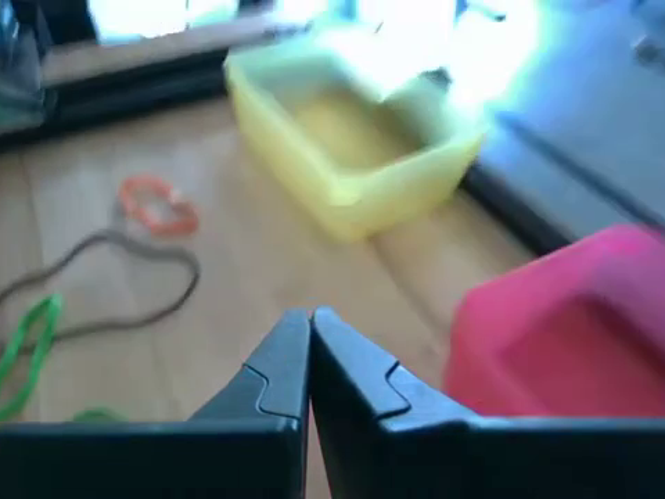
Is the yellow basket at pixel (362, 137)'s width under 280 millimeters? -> Yes.
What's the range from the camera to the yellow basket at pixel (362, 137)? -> Around 15.3 inches.
